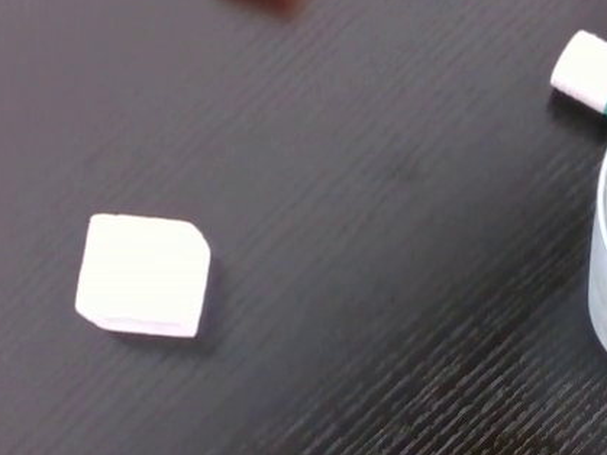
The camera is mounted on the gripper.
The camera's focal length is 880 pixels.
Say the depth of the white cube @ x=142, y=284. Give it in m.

0.301

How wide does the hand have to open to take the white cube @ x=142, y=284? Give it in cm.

4.2

